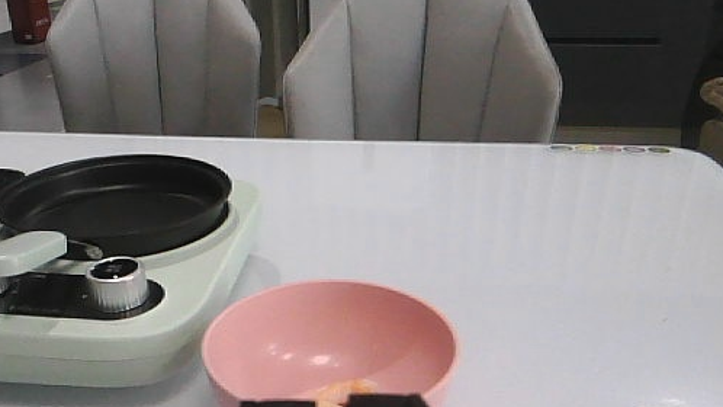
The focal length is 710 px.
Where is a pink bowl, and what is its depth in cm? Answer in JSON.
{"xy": [292, 339], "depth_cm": 42.0}
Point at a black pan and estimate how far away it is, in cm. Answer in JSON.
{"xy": [124, 204], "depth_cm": 55.7}
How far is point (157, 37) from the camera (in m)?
1.75
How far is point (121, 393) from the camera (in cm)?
42.8
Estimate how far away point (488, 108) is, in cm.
126.1
